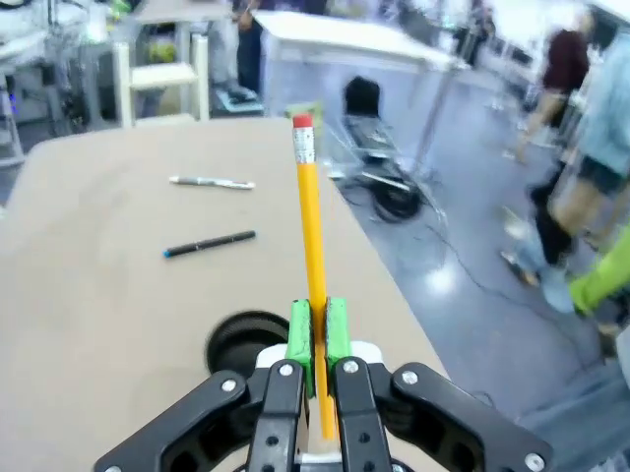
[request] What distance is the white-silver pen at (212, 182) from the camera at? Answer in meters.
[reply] around 0.6m
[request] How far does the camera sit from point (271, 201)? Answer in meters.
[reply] around 0.6m
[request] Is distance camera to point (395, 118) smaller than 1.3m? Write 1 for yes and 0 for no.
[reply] 0
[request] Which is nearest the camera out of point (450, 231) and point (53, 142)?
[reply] point (53, 142)
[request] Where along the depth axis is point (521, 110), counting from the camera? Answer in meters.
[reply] around 4.0m
